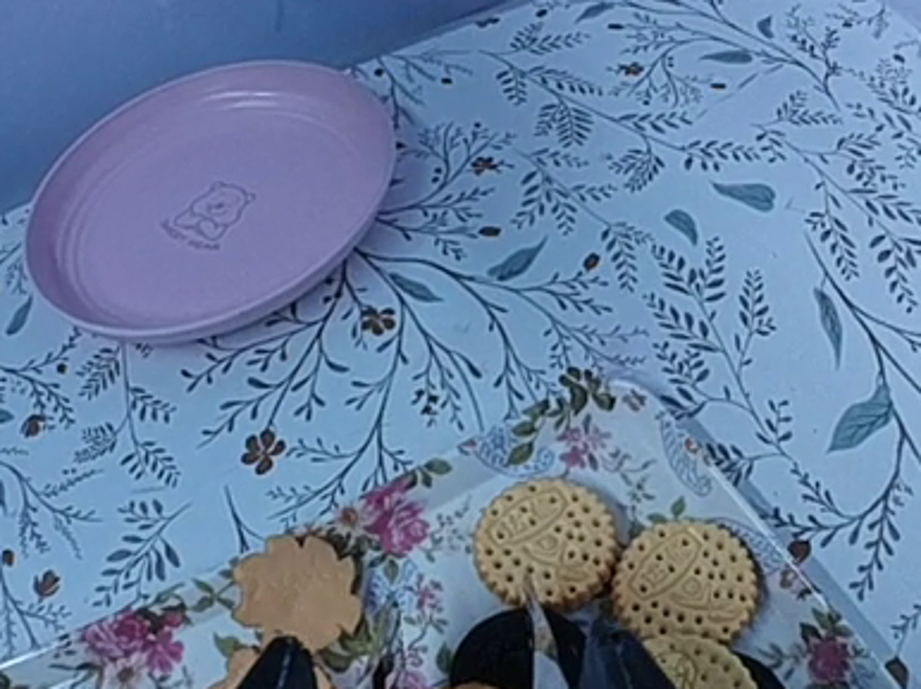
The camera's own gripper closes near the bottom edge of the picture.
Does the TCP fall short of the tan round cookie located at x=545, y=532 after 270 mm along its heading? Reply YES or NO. NO
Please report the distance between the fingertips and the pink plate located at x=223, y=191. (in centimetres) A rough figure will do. Approximately 35 cm.
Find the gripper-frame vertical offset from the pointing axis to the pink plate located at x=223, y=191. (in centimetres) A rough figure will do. For the arm to point straight at the pink plate located at x=223, y=191, its up/down shift in the gripper's own frame is 6 cm down.
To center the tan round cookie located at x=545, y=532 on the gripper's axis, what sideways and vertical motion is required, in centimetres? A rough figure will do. Move the gripper 3 cm right and 10 cm down.
